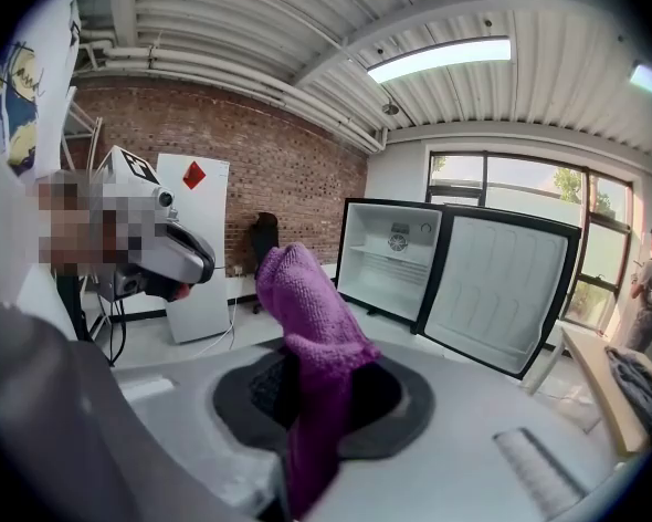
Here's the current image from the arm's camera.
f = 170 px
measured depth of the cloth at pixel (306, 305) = 9 cm
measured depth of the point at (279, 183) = 188 cm
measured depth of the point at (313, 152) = 205 cm
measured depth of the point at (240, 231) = 174 cm
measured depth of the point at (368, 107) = 180 cm
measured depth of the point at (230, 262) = 174 cm
